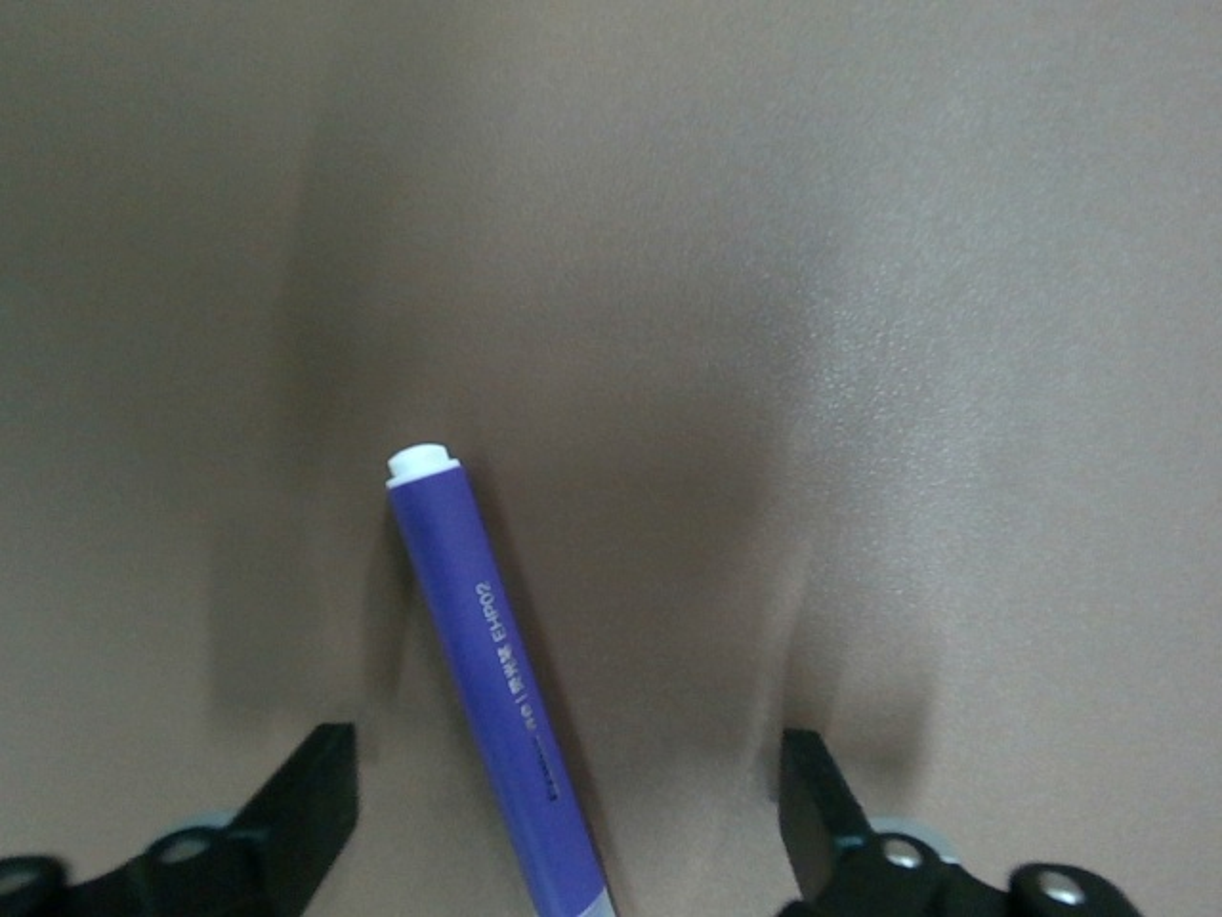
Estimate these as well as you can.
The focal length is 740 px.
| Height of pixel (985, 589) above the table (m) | 0.000 |
